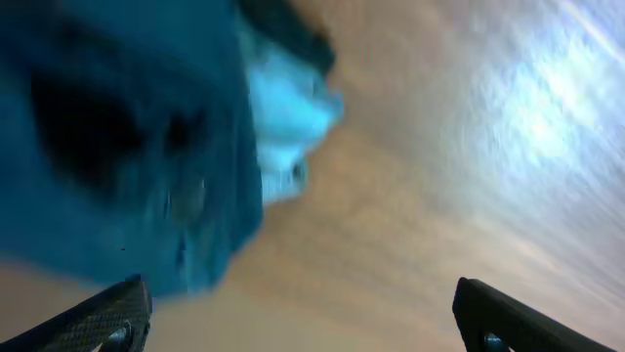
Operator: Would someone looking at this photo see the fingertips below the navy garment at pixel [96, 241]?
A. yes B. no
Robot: A. yes
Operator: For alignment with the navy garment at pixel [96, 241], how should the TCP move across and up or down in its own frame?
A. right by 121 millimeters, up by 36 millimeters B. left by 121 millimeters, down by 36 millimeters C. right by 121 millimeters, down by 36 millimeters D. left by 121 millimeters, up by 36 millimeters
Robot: B. left by 121 millimeters, down by 36 millimeters
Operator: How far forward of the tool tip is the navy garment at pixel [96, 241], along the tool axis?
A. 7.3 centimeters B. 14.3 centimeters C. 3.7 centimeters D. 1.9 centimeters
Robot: A. 7.3 centimeters
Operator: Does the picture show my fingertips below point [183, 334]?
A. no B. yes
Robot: A. no
